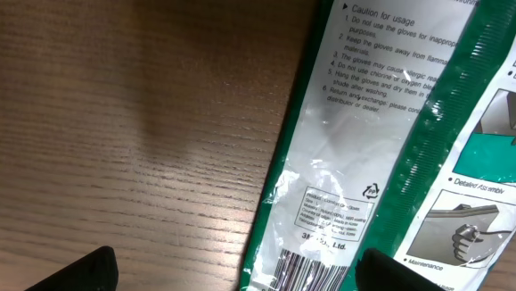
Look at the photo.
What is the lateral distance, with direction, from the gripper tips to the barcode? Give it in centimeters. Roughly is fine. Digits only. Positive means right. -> +4
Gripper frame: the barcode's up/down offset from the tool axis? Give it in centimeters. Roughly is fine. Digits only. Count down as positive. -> +6
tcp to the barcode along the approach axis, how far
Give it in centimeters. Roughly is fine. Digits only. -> 4
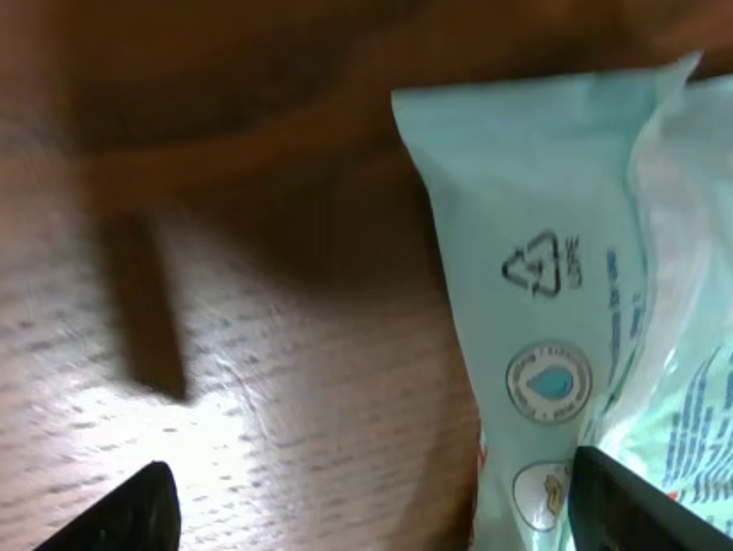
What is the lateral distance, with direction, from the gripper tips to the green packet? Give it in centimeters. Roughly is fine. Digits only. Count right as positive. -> +4
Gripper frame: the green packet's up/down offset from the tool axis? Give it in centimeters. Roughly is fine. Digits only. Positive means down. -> -5
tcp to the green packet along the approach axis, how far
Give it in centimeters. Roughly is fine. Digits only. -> 2
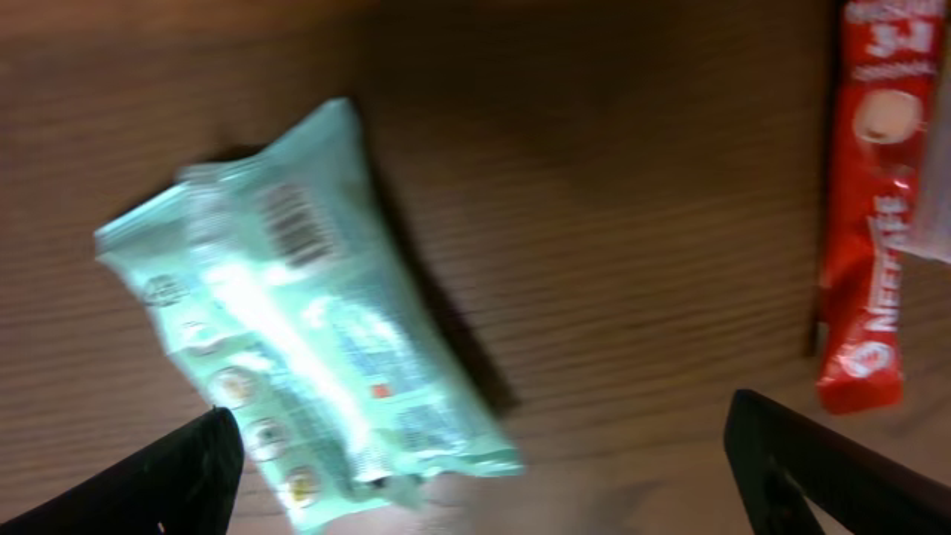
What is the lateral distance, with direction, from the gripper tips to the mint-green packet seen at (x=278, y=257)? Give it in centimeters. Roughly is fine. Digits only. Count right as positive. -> -5
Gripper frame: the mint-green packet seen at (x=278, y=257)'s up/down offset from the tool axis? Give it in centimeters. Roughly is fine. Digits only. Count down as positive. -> -2
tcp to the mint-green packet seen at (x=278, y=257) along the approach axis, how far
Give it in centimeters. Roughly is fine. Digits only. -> 5
